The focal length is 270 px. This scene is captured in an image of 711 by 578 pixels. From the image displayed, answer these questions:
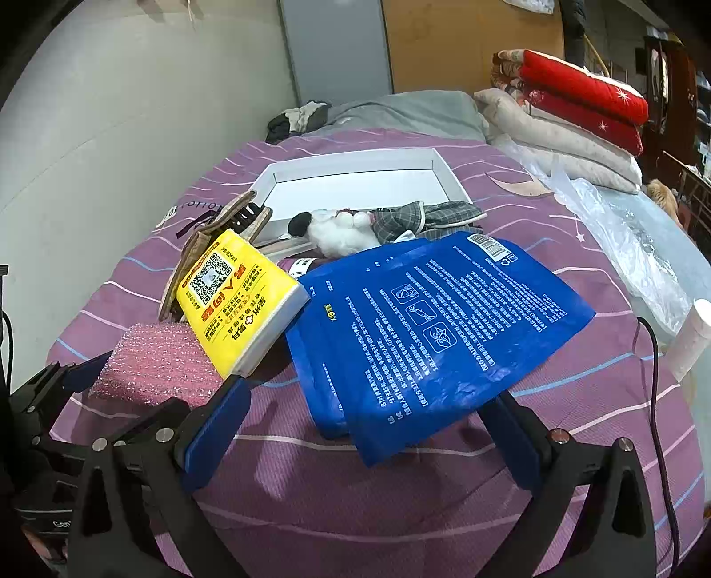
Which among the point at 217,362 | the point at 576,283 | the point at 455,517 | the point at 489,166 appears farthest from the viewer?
the point at 489,166

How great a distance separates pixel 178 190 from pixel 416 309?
0.65 metres

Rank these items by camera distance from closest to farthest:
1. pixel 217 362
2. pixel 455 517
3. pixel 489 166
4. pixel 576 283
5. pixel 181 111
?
pixel 455 517 → pixel 217 362 → pixel 576 283 → pixel 489 166 → pixel 181 111

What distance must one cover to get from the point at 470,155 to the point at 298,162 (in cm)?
27.2

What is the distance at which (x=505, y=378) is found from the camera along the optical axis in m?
0.10

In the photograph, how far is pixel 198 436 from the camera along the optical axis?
0.218 ft

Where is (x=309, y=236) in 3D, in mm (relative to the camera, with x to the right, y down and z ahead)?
(-39, -47, 201)

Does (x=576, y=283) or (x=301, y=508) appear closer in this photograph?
(x=301, y=508)

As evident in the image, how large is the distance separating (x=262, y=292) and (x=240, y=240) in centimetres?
5.0

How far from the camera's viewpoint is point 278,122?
804 mm

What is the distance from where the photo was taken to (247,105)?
0.67 meters

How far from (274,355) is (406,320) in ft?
0.29

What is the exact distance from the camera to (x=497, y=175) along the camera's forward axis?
0.32 m

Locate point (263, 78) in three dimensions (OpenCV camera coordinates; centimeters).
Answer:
(-35.7, -80.4, 70.8)

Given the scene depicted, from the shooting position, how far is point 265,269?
0.498 feet

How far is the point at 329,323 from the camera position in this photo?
139 millimetres

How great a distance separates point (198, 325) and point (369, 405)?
0.13 m

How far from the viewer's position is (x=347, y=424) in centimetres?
10.5

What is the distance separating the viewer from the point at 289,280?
143 millimetres

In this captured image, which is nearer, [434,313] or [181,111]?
[434,313]

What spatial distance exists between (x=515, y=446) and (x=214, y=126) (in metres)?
0.85

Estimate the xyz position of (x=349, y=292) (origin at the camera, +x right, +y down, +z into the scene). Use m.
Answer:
(-0.007, -0.003, 0.149)

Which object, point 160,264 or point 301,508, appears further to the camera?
point 160,264
